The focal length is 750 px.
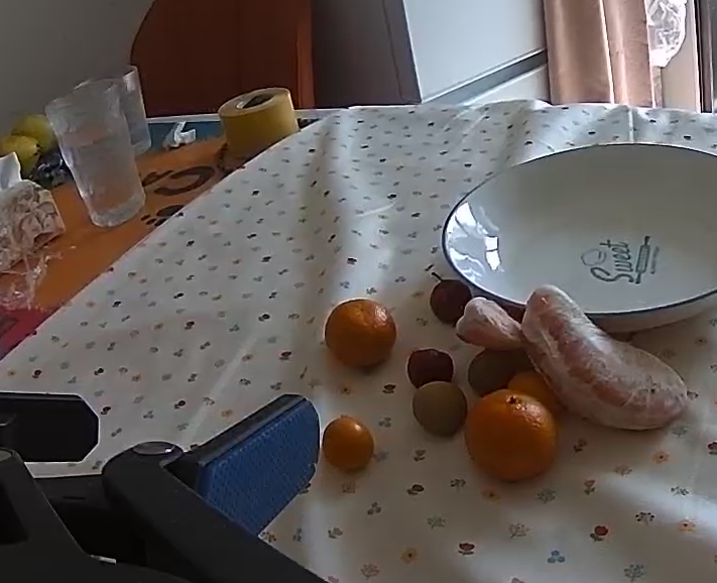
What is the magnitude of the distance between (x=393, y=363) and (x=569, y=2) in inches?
45.18

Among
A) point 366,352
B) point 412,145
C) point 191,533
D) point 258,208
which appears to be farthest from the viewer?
point 412,145

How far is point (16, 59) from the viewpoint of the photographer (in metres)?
1.34

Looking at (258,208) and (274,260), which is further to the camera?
(258,208)

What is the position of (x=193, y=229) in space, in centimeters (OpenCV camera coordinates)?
(-14.4, -5.0, 64.0)

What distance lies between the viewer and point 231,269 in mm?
570

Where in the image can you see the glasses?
(100, 147)

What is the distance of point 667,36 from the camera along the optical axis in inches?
60.66

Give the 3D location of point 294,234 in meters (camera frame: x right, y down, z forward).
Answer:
(-0.051, -0.044, 0.599)

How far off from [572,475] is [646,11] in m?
1.44

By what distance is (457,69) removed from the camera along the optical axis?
4.221 feet

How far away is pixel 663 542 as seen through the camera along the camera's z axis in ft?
0.91

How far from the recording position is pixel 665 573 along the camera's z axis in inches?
10.49

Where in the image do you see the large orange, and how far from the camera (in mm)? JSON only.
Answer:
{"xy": [510, 435], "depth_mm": 322}

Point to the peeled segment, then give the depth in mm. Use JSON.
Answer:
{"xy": [601, 371], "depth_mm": 333}

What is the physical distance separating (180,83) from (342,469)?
1238mm

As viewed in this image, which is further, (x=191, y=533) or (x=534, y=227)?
(x=534, y=227)

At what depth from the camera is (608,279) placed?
0.44 meters

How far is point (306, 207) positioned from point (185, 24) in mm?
974

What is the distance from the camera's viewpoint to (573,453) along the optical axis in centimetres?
33.7
